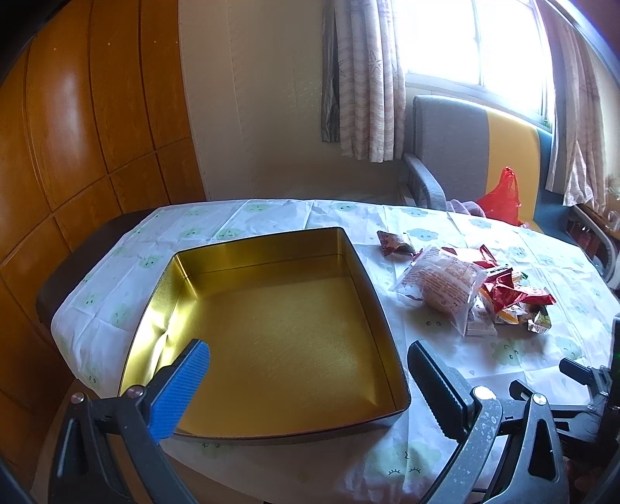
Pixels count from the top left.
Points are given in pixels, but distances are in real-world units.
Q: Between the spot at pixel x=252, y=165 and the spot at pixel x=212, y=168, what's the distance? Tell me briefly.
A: About 34.3 cm apart.
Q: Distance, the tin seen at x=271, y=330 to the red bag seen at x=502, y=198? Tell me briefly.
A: The distance is about 87.6 cm.
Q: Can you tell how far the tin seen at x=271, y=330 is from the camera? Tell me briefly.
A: The tin seen at x=271, y=330 sits about 28.4 cm away.
